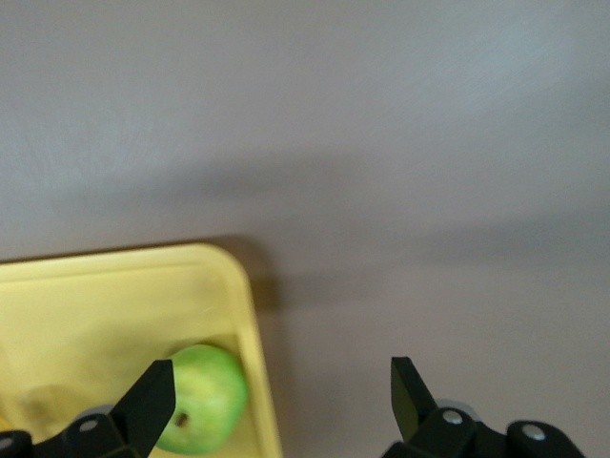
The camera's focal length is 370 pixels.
the apple at pixel (198, 398) horizontal offset from tool tip	Left by 7cm
the apple at pixel (198, 398) axial distance ahead of gripper	10cm
